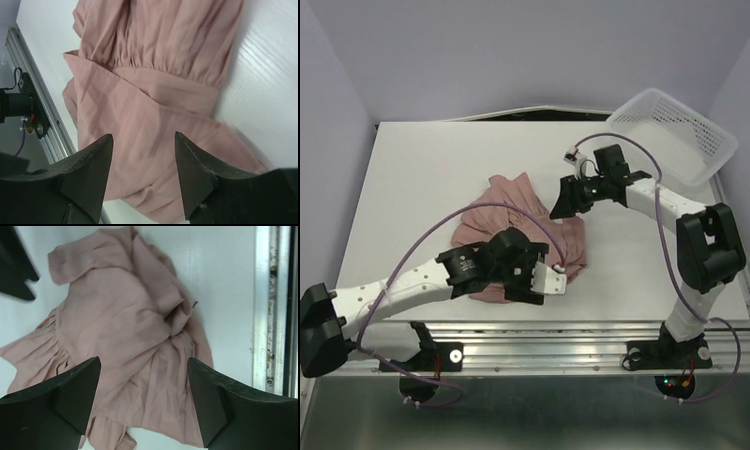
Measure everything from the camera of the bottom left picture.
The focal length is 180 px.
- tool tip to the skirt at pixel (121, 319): 9.6 centimeters.
